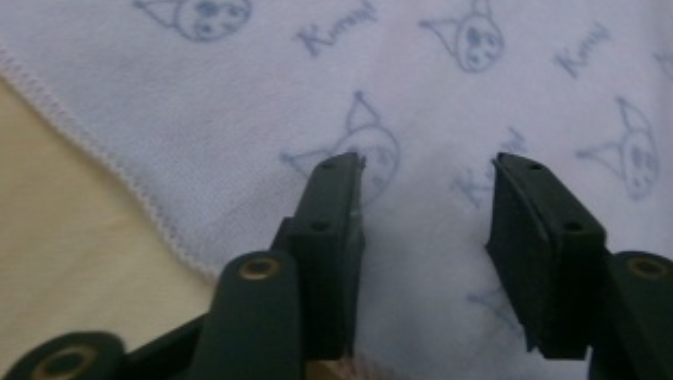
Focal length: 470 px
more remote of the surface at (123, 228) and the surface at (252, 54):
The surface at (252, 54).
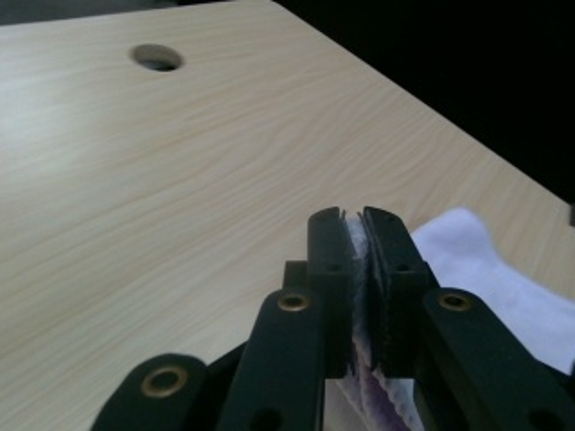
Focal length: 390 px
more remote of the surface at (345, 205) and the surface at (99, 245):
The surface at (345, 205).
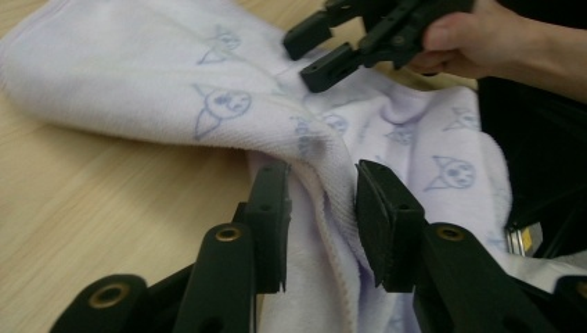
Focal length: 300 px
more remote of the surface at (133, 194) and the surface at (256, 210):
The surface at (133, 194).
